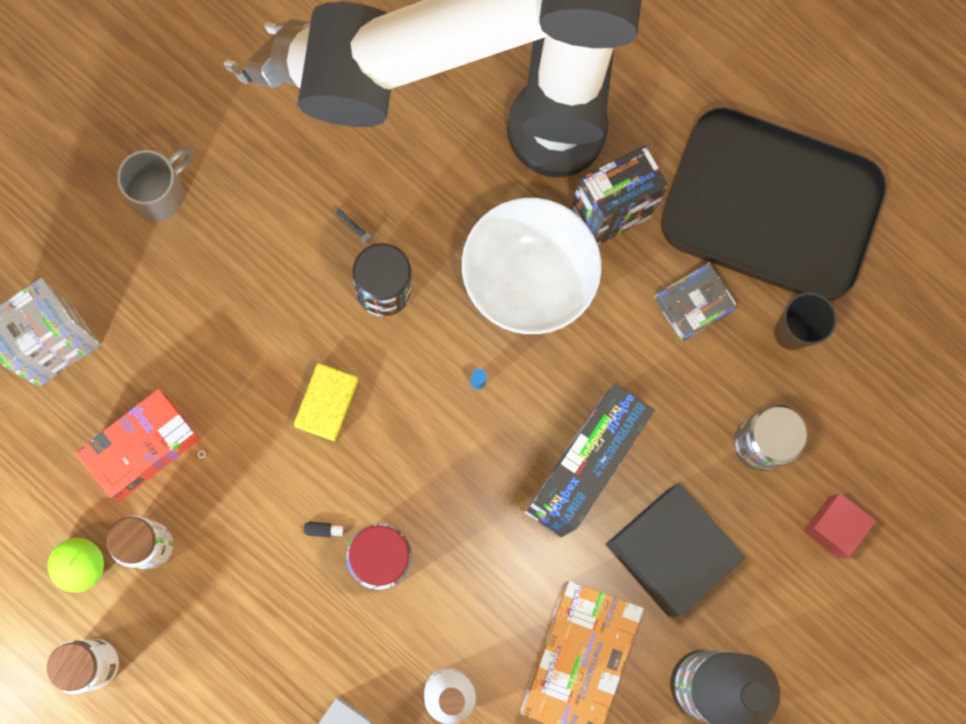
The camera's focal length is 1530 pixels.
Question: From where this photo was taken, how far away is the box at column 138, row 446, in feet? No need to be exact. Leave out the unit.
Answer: 6

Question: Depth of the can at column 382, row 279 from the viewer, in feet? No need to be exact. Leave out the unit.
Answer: 6

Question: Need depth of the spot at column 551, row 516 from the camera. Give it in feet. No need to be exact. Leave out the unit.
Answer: 6

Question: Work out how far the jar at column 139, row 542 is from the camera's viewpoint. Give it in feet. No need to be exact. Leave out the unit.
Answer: 6

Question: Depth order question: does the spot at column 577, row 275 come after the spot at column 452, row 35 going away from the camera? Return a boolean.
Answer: True

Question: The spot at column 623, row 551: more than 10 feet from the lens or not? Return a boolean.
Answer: False

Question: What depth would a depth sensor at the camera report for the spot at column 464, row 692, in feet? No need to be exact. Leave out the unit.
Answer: 6

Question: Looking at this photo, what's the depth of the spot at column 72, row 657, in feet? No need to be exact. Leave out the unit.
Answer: 6

